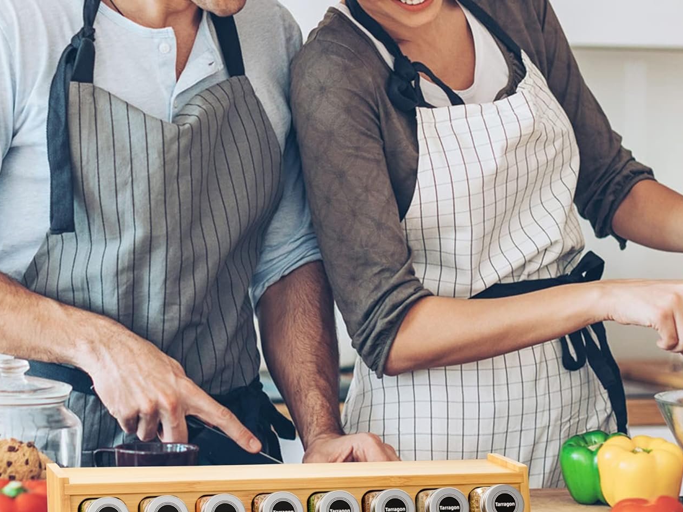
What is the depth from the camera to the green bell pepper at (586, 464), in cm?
254.3
